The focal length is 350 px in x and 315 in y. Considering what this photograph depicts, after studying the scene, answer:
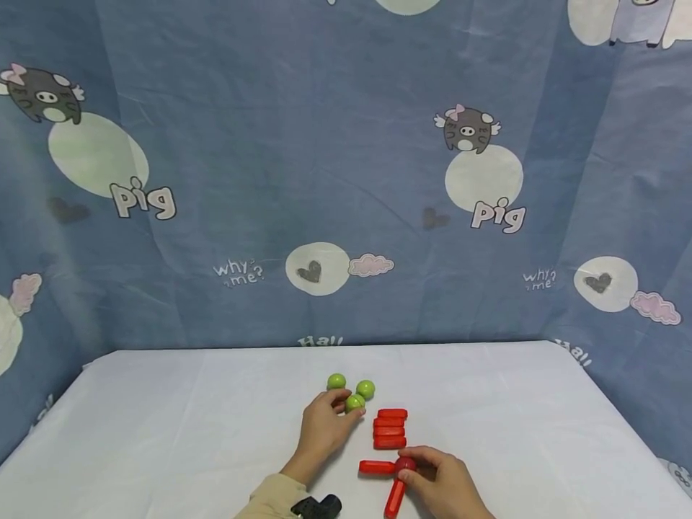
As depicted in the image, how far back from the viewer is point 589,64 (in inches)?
19.64

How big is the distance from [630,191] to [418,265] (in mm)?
421

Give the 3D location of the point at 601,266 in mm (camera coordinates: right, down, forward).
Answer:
(518, 16, 647)

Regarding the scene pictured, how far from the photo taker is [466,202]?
62.2cm

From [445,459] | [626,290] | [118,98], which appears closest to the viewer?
[445,459]

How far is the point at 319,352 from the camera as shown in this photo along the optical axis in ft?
2.56

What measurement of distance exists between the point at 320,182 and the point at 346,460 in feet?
1.64

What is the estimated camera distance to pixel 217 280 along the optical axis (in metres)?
0.69

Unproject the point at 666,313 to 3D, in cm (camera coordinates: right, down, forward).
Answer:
(55.1, 10.4, 53.4)

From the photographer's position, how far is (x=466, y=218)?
64.3 cm

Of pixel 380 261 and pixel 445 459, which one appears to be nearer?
pixel 445 459

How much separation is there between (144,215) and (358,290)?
0.40 metres

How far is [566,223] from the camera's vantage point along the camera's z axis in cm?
65.2

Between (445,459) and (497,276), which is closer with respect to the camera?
(445,459)

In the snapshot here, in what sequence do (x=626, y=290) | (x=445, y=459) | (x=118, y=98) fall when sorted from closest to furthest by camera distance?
(x=445, y=459)
(x=118, y=98)
(x=626, y=290)

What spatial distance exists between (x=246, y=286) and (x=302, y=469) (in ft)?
1.20

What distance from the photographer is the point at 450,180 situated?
60.6cm

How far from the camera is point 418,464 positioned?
0.51m

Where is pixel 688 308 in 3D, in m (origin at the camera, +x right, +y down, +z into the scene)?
(0.556, 0.089, 0.498)

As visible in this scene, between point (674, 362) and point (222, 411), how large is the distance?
0.77 m

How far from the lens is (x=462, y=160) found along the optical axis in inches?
22.69

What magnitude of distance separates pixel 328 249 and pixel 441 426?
0.40 metres

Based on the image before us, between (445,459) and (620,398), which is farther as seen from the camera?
(620,398)
